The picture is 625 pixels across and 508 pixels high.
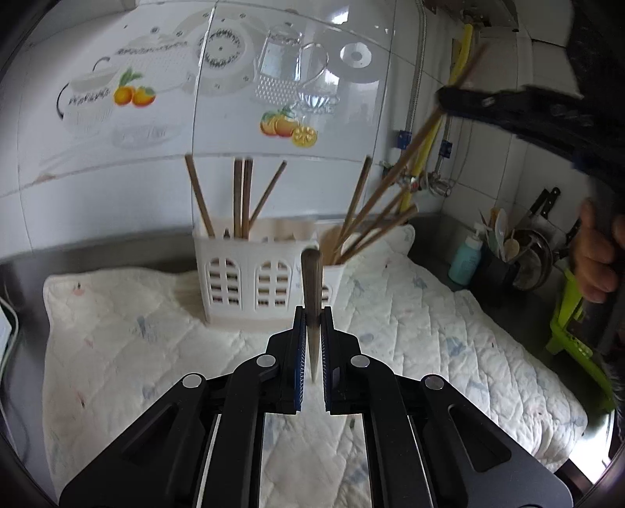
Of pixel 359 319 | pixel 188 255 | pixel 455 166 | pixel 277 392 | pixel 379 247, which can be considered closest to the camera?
pixel 277 392

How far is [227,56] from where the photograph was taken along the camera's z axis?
0.775ft

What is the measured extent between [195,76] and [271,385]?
35.8cm

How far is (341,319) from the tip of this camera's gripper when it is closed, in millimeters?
258

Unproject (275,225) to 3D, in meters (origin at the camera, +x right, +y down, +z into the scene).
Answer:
(-0.054, -0.037, 0.325)

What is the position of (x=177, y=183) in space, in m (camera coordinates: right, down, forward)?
(-0.199, -0.100, 0.298)

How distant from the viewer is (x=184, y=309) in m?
0.33

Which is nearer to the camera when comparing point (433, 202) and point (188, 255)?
point (188, 255)

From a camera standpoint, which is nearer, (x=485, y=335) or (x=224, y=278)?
(x=224, y=278)

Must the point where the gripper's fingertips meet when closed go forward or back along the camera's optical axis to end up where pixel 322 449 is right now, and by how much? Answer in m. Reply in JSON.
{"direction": "forward", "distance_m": 0.055}

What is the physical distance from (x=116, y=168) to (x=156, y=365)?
270mm

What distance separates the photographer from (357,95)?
14.21 inches

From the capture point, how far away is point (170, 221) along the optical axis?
0.32 m

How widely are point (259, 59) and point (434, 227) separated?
0.60m

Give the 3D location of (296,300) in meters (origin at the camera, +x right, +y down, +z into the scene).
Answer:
(-0.024, 0.063, 0.315)

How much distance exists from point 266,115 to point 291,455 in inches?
16.97

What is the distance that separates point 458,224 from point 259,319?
1.935ft

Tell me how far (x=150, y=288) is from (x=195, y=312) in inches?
3.24

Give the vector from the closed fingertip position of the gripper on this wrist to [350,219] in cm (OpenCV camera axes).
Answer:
(4.0, -7.3, 14.2)

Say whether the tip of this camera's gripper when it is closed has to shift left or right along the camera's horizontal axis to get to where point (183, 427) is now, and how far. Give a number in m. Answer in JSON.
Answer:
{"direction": "left", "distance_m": 0.036}

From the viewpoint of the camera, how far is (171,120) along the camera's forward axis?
0.25m

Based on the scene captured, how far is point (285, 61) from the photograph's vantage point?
10.92 inches

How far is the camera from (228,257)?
26.5cm

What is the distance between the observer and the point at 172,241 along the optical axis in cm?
31.3

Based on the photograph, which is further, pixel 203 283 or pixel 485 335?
pixel 485 335

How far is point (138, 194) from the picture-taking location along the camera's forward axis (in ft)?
0.89

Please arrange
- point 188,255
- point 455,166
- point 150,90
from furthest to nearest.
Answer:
point 455,166 > point 188,255 > point 150,90
